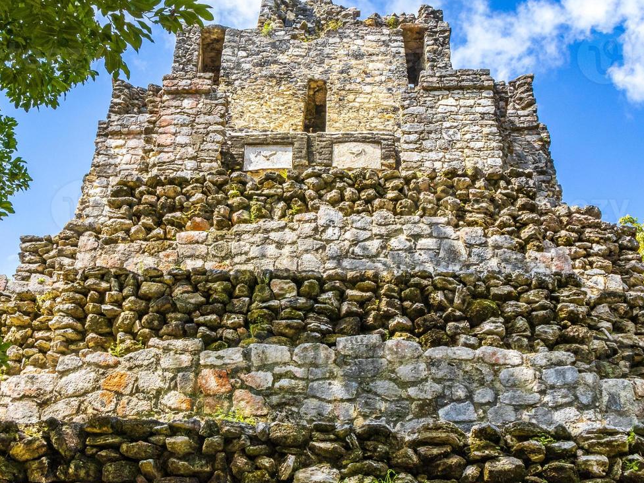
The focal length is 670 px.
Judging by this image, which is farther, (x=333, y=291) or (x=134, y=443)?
(x=333, y=291)

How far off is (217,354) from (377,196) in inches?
101

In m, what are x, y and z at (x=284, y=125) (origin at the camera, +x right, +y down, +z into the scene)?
(-0.57, -1.75, 9.92)

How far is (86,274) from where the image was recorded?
5629mm

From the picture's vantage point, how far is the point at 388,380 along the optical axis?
16.5 ft

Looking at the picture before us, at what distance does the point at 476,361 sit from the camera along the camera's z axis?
515cm

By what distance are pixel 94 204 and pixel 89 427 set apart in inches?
168

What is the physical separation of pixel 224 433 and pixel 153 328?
1.55 meters

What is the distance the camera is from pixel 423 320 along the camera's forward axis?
5.43m

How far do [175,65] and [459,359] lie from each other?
24.6 feet

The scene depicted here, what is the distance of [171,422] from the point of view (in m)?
4.01

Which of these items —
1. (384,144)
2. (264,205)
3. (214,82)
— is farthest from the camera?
(214,82)

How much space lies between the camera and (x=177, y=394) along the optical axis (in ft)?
16.3

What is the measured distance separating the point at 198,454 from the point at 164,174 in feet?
14.7

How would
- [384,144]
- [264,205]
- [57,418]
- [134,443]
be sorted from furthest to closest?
[384,144] → [264,205] → [57,418] → [134,443]

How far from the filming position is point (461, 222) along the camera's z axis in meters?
6.70

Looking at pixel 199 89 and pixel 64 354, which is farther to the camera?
pixel 199 89

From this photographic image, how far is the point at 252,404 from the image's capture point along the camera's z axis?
491 cm

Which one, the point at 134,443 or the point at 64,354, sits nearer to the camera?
the point at 134,443

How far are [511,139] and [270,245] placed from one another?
4.95 metres

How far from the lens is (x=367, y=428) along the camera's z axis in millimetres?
4197

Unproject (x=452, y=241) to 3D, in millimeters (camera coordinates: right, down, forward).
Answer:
(1273, -6, 6533)

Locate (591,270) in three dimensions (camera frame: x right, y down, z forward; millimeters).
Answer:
(2776, 293, 6969)
